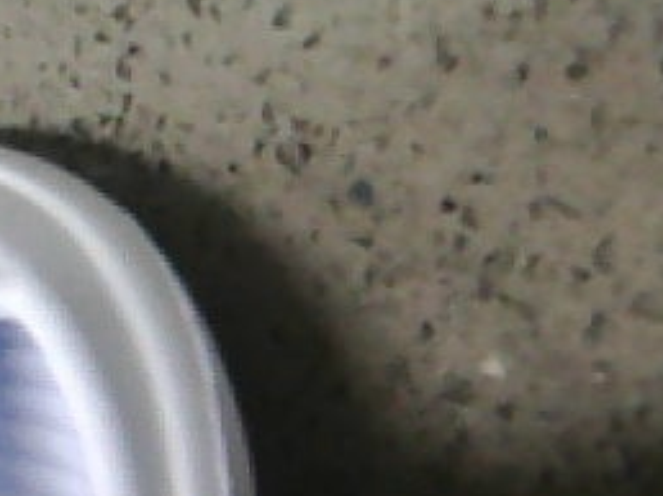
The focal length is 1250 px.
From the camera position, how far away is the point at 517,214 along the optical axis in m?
0.120

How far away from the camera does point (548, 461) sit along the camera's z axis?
0.384 ft

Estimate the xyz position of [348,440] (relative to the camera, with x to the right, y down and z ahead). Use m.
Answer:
(0.002, 0.020, 0.129)

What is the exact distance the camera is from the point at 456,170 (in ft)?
0.405

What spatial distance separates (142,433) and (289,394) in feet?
0.094

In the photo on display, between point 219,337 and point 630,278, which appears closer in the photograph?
point 630,278

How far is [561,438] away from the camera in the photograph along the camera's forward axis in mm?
117

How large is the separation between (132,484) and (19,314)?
25 millimetres

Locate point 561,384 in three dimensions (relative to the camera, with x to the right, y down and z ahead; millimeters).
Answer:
(21, 12, 117)

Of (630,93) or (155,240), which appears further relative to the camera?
(155,240)

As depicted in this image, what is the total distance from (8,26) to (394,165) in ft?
0.201

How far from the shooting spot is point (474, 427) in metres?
0.121

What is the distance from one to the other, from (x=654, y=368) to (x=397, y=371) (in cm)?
2.5

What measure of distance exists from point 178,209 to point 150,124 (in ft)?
0.036

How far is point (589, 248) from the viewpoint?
116 mm

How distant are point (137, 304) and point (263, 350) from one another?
22 mm

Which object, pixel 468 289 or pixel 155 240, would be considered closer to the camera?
pixel 468 289

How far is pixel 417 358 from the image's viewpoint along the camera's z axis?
12.5 centimetres

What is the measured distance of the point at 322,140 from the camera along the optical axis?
0.132m

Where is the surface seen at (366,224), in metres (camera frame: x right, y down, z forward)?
(0.003, -0.002, 0.129)

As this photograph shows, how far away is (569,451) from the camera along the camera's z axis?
11.6 cm
